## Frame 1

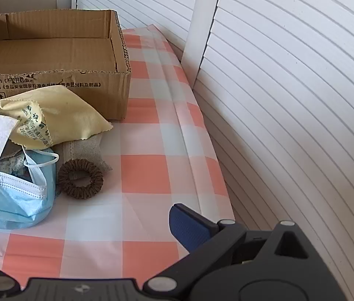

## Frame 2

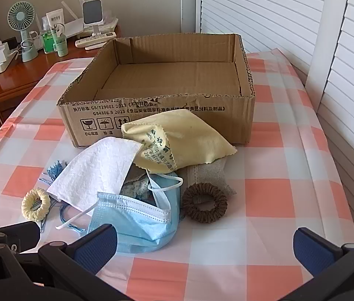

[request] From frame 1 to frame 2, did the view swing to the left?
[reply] yes
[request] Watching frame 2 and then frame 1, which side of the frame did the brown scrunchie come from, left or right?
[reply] right
